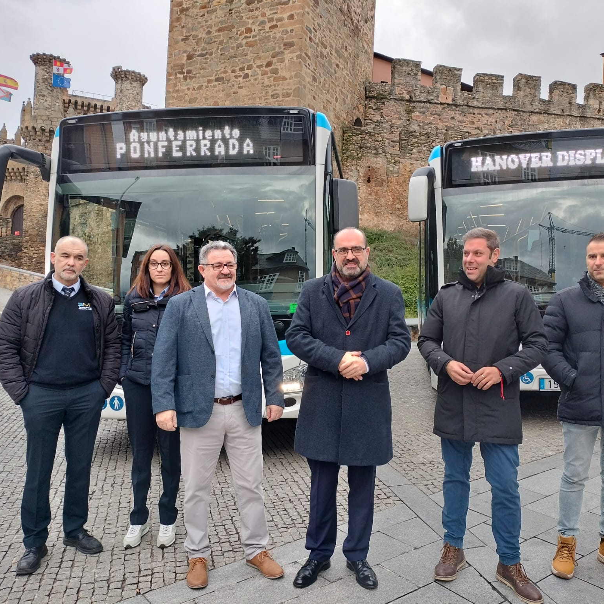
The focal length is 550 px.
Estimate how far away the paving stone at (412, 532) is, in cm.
323.2
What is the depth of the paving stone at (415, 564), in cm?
285.9
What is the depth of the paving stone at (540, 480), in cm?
405.9
